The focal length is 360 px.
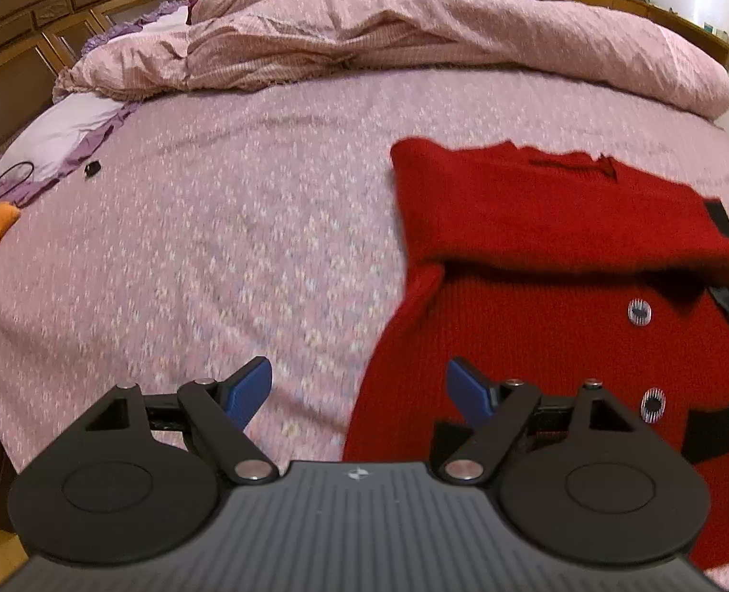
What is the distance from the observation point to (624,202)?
27.9 cm

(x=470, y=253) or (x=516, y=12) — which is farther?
(x=516, y=12)

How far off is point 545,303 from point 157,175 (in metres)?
0.460

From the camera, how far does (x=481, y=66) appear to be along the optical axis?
22.90 inches

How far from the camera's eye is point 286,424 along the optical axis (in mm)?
205

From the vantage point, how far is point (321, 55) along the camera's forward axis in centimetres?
55.6

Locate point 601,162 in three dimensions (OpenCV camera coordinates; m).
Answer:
(0.294, -0.161, 0.348)

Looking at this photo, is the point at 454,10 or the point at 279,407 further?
the point at 454,10

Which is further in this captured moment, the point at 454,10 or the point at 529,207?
the point at 454,10

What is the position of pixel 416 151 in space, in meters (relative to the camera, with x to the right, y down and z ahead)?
(0.047, -0.128, 0.298)

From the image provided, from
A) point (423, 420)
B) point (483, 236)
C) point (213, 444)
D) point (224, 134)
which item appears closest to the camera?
point (213, 444)

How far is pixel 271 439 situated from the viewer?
7.87 inches

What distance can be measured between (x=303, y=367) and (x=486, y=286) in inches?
5.31

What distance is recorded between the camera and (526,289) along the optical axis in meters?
0.236

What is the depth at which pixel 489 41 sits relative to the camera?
0.526m

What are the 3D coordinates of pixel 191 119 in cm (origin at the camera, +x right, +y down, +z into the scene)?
(-30.0, -30.4, 51.3)

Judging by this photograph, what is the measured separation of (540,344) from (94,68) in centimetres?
111.8

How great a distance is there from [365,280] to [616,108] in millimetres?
625

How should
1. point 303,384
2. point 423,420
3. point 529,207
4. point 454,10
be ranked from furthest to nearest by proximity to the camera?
point 454,10
point 529,207
point 303,384
point 423,420

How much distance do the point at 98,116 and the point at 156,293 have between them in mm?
657

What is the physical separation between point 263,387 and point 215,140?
0.440 meters

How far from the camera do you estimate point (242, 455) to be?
0.213 ft

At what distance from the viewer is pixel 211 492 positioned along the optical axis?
5.2 cm
